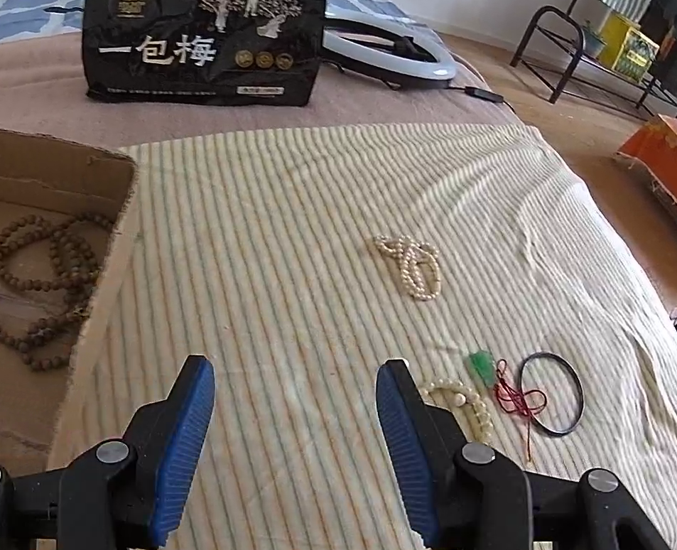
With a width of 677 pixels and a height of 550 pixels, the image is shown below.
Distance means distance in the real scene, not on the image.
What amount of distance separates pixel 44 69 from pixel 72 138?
153 mm

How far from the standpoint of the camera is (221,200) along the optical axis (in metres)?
0.32

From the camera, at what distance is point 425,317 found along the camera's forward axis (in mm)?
308

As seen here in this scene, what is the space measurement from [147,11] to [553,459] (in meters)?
0.49

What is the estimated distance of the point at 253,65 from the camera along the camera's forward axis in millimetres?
381

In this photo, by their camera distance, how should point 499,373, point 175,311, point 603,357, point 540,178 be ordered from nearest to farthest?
point 175,311
point 499,373
point 603,357
point 540,178

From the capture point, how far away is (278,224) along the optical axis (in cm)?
32.1

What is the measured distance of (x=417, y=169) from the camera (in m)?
0.41

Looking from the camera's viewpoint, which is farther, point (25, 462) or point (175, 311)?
point (175, 311)

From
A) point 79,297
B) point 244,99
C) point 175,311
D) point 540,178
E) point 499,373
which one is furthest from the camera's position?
point 540,178

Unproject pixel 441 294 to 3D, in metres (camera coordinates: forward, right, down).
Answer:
(0.327, 0.078, 0.015)

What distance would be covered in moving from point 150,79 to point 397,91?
306 mm

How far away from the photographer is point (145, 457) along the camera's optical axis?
0.234 ft

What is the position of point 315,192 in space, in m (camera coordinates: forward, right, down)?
(0.352, -0.019, -0.067)

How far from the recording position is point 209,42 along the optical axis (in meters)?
0.36

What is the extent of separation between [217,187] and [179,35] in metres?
0.17

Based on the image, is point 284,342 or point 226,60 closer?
point 284,342

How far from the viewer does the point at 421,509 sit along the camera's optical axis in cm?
6.8

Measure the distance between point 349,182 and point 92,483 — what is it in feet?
1.10

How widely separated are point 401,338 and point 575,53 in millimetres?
1845

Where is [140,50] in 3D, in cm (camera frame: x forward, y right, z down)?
(33.5, -17.8, -20.7)

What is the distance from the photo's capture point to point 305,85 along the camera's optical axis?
0.42 meters
